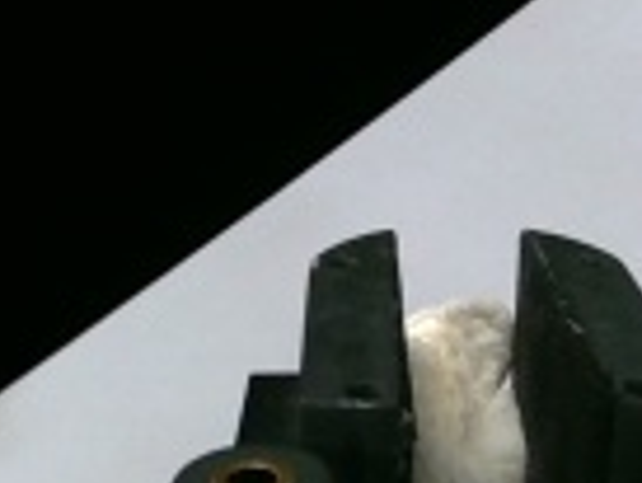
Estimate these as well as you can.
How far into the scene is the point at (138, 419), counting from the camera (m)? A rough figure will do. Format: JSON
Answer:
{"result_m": 0.44}
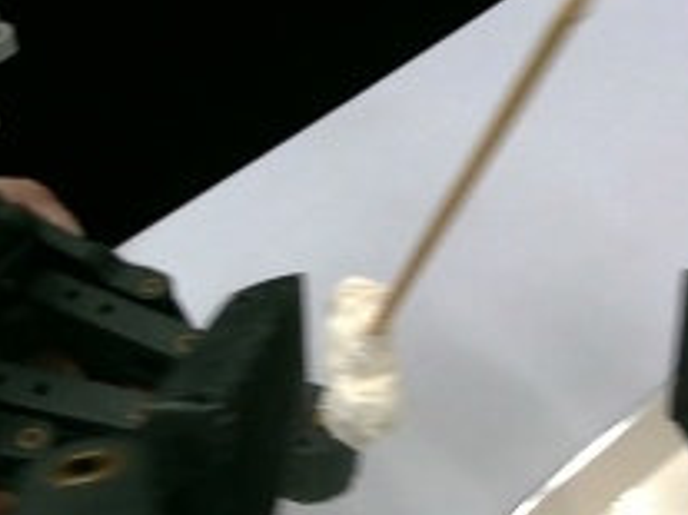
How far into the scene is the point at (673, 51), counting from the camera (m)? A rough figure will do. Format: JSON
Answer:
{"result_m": 0.35}
